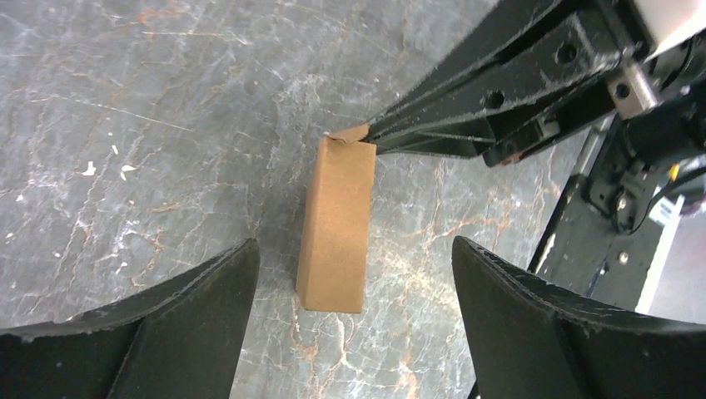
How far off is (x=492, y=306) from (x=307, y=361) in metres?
0.212

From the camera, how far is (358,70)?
33.4 centimetres

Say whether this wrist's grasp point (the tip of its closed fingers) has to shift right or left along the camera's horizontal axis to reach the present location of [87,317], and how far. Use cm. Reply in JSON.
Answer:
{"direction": "left", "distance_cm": 5.4}

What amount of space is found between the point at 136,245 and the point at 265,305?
10.4 cm

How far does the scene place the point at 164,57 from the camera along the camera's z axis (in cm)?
29.4

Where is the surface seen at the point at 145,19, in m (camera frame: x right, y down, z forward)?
(-0.178, -0.151, 0.296)

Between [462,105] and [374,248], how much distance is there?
0.167 metres

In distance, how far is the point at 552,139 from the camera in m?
0.179

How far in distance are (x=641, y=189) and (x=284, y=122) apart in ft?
1.219

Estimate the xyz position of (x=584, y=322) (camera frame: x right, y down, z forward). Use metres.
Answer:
(0.041, 0.022, 0.064)

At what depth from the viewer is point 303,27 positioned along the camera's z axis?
12.95 inches

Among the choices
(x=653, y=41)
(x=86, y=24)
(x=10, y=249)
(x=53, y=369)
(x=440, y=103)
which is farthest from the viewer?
(x=86, y=24)

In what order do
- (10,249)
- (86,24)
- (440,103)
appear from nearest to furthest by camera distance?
(440,103), (10,249), (86,24)

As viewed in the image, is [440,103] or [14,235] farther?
[14,235]

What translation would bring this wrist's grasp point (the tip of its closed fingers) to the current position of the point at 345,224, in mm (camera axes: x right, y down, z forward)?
(-4, -8, 18)

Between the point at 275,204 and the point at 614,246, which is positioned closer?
the point at 275,204

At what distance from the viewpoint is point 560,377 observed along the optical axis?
0.069 m

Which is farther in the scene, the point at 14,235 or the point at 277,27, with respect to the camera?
the point at 277,27

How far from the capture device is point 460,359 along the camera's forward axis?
1.000 ft

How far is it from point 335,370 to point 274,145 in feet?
0.617

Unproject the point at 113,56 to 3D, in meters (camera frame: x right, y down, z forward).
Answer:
(-0.196, -0.116, 0.285)

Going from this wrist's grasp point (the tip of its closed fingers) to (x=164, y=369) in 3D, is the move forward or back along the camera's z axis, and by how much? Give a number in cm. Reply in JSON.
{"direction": "back", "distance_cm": 7.4}

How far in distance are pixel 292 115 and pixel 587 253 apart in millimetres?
313

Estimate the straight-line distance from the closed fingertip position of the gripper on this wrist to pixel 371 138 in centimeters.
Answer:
6.4

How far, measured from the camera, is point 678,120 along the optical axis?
332 millimetres

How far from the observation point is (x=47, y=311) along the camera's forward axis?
0.243 metres

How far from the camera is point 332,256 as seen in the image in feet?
0.534
